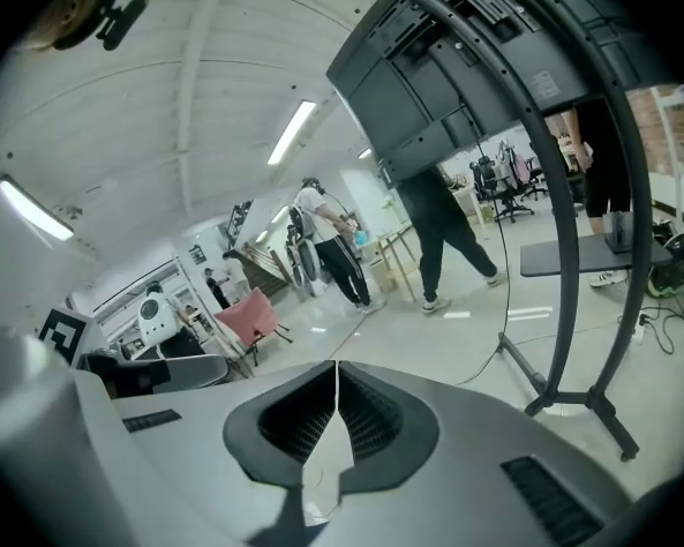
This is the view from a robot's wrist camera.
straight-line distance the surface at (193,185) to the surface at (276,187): 1.92m.
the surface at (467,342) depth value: 0.91m.
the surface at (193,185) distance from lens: 2.09m.
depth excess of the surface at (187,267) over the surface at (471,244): 1.37m.
